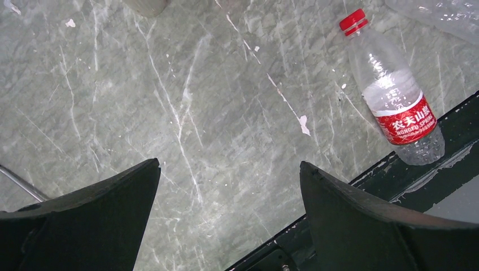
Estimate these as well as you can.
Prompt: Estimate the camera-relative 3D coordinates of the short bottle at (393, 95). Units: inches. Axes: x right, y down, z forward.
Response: [8.0, -2.2, 12.6]

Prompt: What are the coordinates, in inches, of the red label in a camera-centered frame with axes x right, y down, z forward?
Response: [8.9, -0.5, 12.8]

